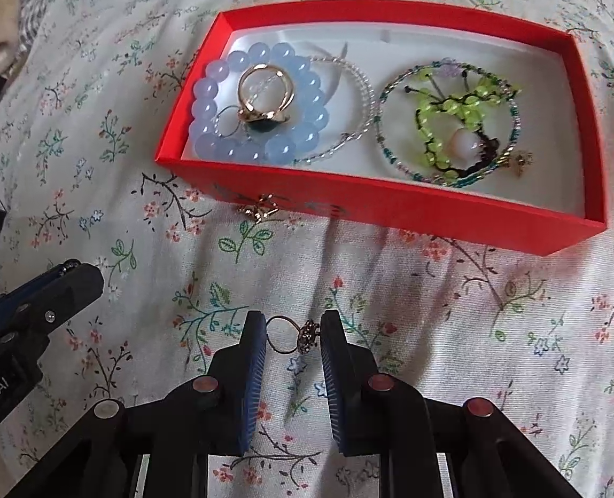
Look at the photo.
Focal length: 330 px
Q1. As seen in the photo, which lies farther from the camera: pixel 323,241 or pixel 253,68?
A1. Pixel 323,241

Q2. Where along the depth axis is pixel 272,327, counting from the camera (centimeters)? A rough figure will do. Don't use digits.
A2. Sixteen centimetres

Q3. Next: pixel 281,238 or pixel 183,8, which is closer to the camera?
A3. Pixel 281,238

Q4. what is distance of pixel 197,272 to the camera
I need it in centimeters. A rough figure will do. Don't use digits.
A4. Seventeen centimetres

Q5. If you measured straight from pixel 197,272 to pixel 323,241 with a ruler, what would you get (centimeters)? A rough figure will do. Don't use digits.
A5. Seven centimetres

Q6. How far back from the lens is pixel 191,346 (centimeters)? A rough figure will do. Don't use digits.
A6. Sixteen centimetres

